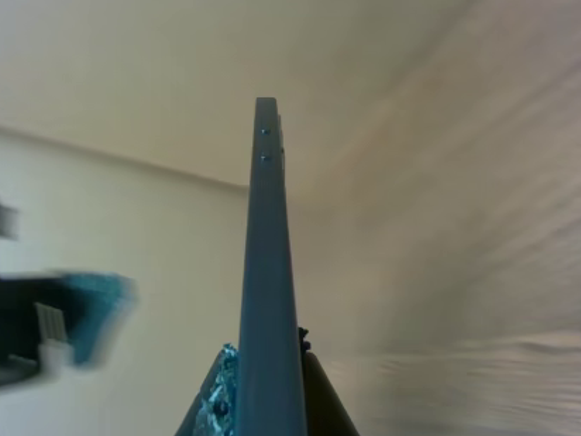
distance from camera to the spot at (552, 285): 37 cm
distance from camera to the spot at (481, 138): 47 cm
the spot at (186, 325) compared to the spot at (529, 401), nearer: The spot at (529, 401)
